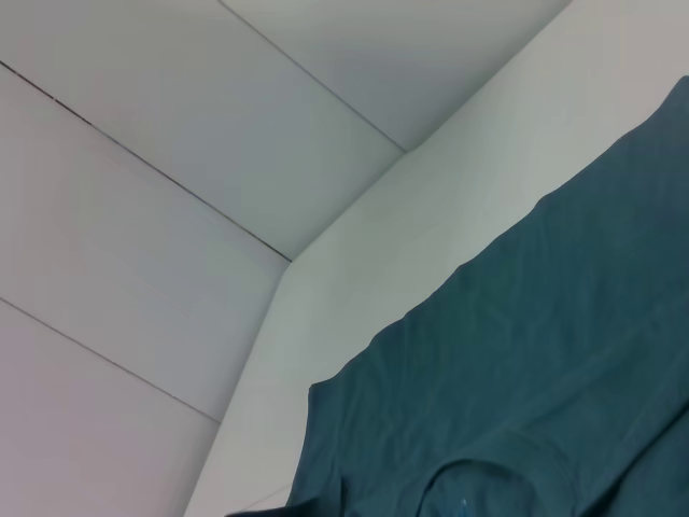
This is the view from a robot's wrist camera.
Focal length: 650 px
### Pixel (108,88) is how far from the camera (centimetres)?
115.6

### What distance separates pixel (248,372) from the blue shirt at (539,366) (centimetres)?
75.7

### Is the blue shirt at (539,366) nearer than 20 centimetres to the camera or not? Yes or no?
no

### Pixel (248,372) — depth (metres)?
1.157

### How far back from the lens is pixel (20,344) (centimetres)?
99.9

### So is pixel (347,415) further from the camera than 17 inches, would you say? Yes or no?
yes

